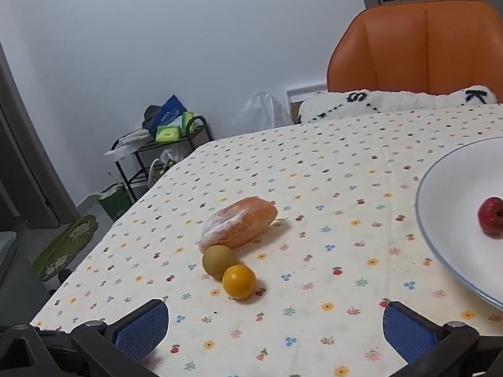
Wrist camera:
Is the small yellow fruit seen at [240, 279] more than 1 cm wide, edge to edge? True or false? true
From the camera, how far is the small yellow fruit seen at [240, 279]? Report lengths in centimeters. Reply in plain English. Measured from the camera, the small yellow fruit seen at [240, 279] is 23.4 cm away.
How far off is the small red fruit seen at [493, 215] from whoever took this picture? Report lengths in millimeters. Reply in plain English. The camera sees the small red fruit seen at [493, 215] at a depth of 198 mm.
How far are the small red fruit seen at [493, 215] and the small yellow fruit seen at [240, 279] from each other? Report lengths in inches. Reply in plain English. The distance from the small red fruit seen at [493, 215] to the small yellow fruit seen at [240, 279] is 7.2 in.
